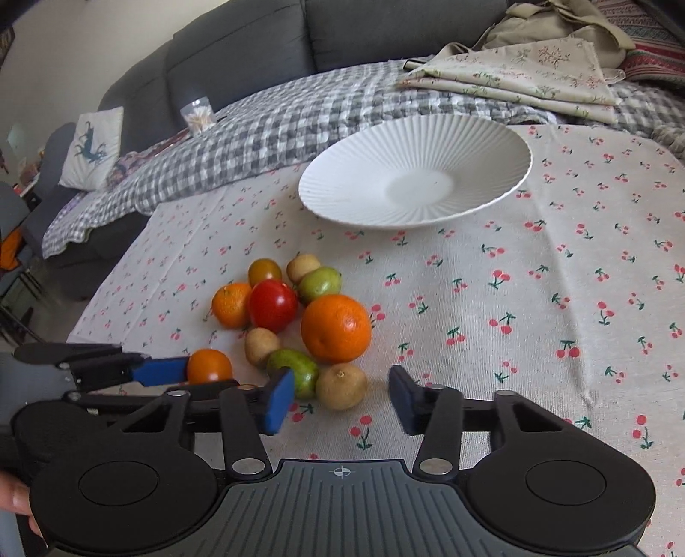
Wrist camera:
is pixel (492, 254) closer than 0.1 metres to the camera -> nope
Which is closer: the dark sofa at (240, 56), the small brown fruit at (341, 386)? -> the small brown fruit
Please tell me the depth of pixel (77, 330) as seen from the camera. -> approximately 0.357 metres
